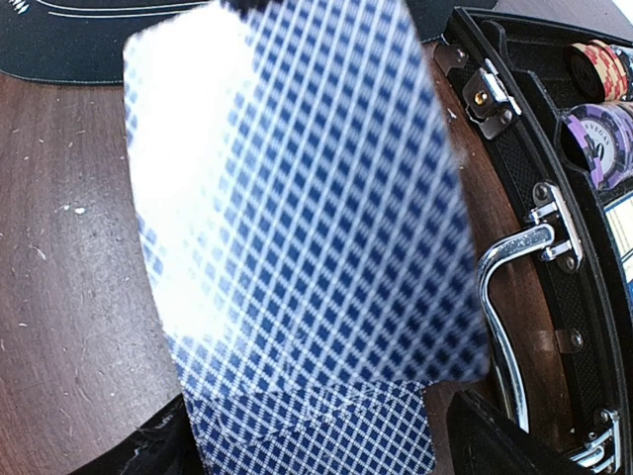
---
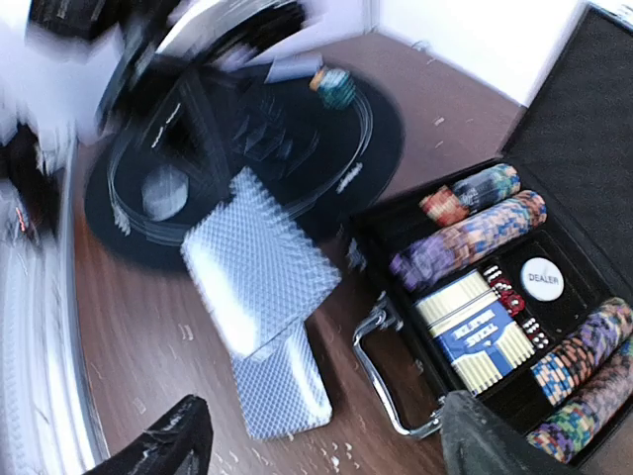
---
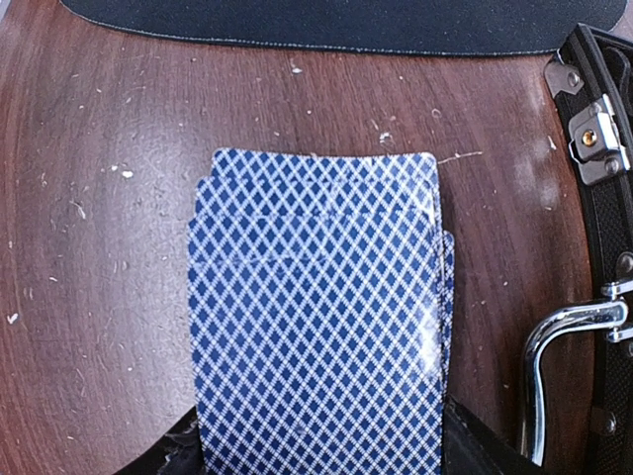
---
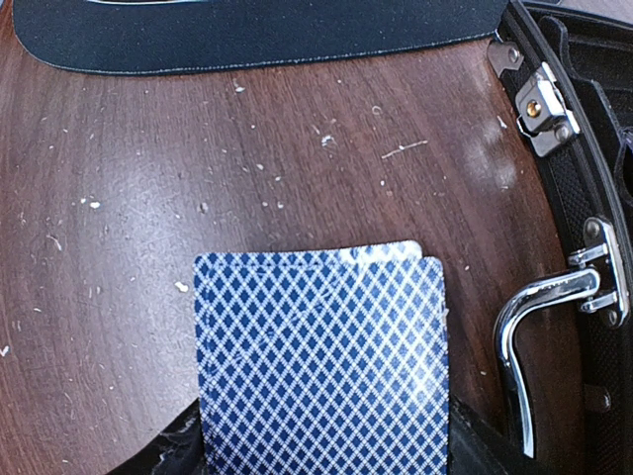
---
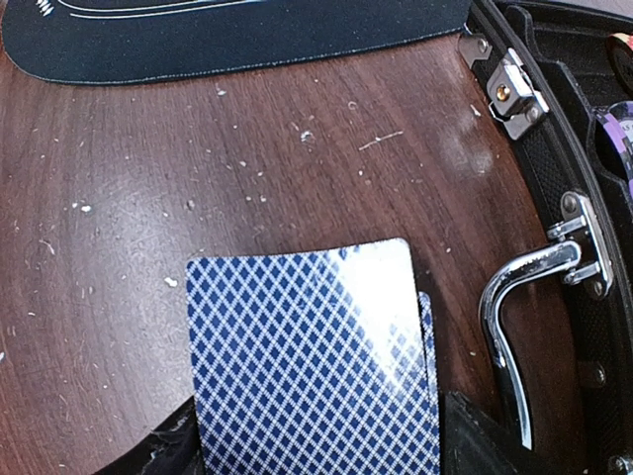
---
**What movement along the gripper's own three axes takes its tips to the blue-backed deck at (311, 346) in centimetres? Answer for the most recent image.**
0.4 centimeters left, 3.1 centimeters up and 0.2 centimeters back to get there.

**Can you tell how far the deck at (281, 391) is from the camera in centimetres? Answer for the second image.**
It's 22.6 centimeters away.

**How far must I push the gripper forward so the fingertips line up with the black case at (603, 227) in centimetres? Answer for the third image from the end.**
Looks like 2.2 centimeters.

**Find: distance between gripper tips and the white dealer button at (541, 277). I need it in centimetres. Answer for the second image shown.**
28.0 centimeters from the fingertips.

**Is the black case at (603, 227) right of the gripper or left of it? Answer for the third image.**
Right.

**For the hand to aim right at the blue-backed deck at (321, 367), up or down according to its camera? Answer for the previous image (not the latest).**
Up, as the camera sees it.

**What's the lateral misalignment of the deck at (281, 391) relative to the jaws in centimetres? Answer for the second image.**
Something like 3.1 centimeters left.

